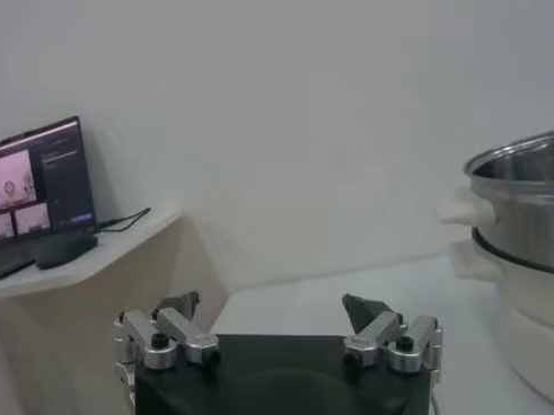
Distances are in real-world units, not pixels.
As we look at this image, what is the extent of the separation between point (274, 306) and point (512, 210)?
18.12 inches

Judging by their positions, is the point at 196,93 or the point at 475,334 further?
the point at 196,93

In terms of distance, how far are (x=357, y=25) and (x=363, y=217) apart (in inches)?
13.90

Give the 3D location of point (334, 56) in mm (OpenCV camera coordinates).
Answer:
(106, -279, 700)

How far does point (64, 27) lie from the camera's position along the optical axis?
793 mm

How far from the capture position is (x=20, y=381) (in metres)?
0.979

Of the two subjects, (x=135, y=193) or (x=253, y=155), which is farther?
(x=135, y=193)

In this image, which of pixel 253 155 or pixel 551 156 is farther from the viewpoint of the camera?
pixel 253 155

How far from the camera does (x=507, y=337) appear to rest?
1.255 ft

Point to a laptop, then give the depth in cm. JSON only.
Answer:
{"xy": [25, 186], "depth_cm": 84.1}

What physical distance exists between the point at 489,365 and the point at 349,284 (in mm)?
300

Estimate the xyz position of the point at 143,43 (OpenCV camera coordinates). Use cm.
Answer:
(-27.9, -34.3, 76.6)

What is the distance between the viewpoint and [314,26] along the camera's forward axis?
699 mm

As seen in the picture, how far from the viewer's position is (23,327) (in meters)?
0.946

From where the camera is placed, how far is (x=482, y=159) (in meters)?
0.439

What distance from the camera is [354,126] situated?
2.343ft

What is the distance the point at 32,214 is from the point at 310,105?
26.78 inches

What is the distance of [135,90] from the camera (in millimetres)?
786
